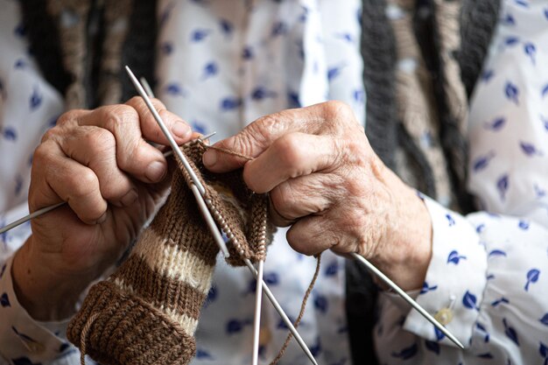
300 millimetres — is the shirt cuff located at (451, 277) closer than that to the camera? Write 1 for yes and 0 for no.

0

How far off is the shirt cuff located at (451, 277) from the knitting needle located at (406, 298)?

Somewhere around 62 millimetres.

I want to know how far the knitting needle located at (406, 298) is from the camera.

Its depth is about 405 millimetres.

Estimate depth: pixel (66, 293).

Close to 460 millimetres.

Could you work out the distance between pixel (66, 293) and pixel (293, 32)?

I get 215 millimetres.

